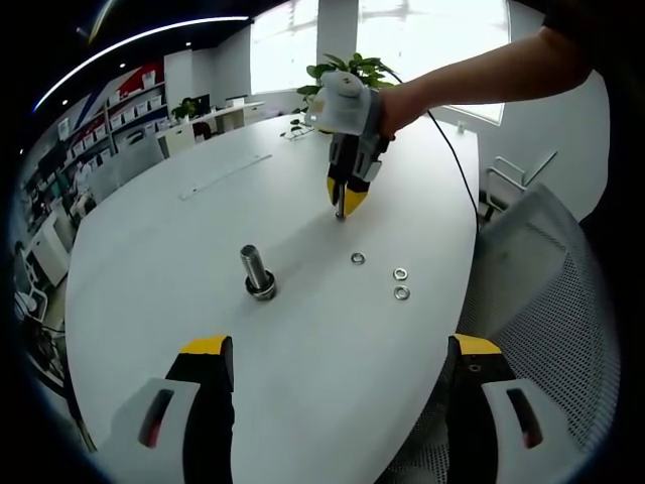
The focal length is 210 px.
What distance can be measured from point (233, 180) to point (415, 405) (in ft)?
1.757

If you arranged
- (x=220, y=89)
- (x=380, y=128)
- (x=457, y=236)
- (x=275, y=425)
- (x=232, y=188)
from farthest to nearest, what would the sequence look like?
(x=220, y=89)
(x=232, y=188)
(x=457, y=236)
(x=380, y=128)
(x=275, y=425)

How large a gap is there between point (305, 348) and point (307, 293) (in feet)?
0.213

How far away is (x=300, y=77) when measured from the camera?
2.304m

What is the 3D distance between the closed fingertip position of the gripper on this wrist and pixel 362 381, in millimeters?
81

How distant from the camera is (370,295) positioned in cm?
23.3

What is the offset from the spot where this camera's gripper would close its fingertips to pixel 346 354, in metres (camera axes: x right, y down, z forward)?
(0.009, 0.043, 0.068)

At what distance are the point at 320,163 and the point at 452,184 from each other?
0.345 metres

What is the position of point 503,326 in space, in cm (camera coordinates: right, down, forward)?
(18.7, 8.7, 16.7)

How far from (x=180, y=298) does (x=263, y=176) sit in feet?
1.117

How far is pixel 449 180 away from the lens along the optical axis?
48.8cm

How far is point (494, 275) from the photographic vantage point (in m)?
0.231

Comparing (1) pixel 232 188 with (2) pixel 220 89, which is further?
(2) pixel 220 89

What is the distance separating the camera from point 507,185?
1.047m

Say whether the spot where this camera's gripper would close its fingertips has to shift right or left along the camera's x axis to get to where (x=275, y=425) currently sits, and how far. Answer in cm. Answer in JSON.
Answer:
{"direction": "left", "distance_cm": 5.2}

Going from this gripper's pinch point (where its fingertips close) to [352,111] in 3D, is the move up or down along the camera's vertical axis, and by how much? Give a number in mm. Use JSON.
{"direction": "up", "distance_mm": 196}

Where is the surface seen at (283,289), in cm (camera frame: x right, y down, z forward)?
(-5.7, 4.9, 23.7)

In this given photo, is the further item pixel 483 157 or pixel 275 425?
pixel 483 157

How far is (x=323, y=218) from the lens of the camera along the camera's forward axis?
1.113 ft

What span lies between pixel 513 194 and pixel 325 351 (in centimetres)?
156.7

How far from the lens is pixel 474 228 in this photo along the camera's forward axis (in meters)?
0.336

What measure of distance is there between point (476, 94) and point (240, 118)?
9.495ft

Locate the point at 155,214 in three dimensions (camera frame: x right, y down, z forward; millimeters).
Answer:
(-411, -76, 362)

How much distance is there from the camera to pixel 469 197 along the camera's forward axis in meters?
0.429

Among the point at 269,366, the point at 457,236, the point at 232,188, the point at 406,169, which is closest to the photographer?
the point at 269,366

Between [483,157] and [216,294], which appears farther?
[483,157]

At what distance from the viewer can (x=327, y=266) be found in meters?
0.265
